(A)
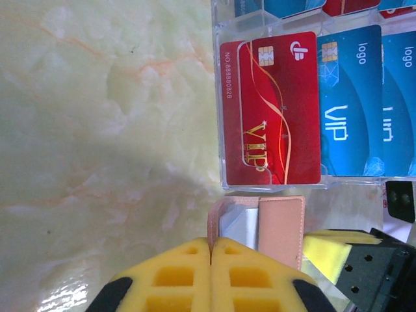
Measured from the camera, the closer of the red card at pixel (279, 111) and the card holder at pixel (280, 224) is the red card.
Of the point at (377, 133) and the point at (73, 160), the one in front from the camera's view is the point at (73, 160).
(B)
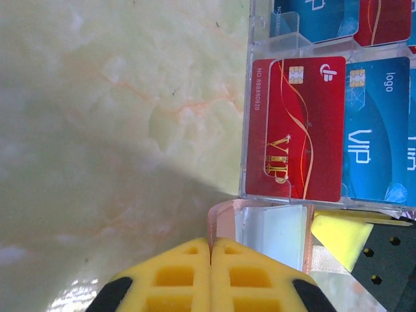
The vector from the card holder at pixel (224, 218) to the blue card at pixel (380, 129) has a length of 104 millimetres.
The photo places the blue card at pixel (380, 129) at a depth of 147 millimetres.
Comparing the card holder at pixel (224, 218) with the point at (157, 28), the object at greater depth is the card holder at pixel (224, 218).
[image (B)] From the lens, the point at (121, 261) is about 106 millimetres away.
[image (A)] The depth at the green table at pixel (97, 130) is 102 millimetres.
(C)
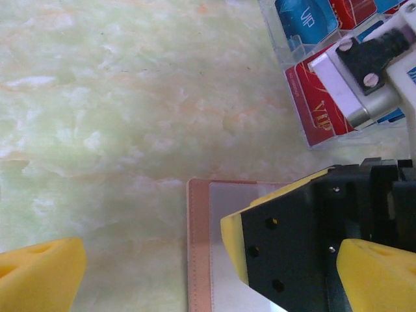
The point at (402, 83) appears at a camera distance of 102 millimetres.
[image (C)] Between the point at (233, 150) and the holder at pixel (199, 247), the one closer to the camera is the holder at pixel (199, 247).
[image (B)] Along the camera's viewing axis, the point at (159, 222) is 119 millimetres out.
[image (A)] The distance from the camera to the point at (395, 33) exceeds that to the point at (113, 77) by 45 millimetres.
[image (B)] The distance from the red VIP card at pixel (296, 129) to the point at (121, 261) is 117 millimetres.
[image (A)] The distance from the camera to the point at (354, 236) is 231 millimetres.
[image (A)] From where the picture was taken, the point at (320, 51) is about 156 millimetres away.
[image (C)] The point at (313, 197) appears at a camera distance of 102 millimetres.
